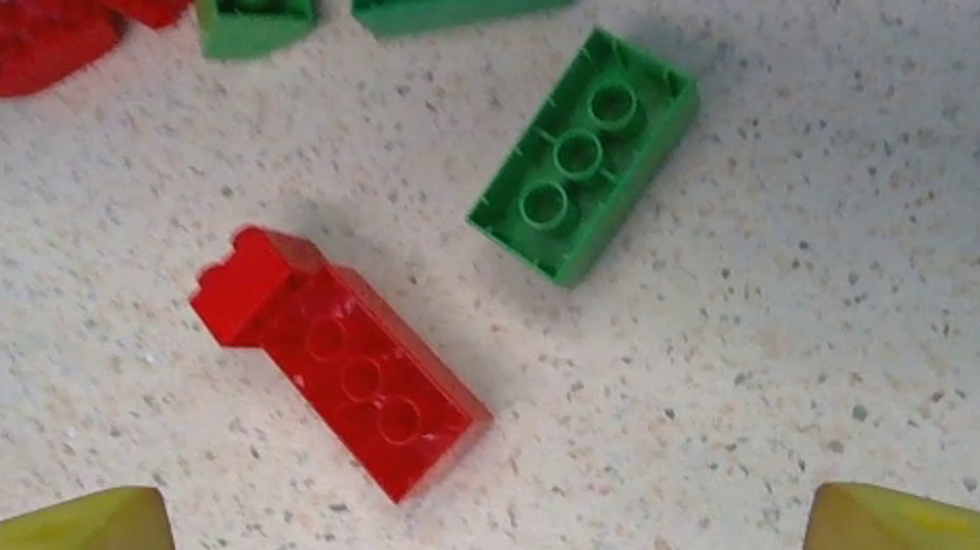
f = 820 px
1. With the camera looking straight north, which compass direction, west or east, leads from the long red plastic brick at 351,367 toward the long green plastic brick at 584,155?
east
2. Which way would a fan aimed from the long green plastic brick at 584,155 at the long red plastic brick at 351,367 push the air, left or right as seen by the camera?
left
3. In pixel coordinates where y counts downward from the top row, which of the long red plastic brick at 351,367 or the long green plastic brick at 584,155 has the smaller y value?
the long green plastic brick
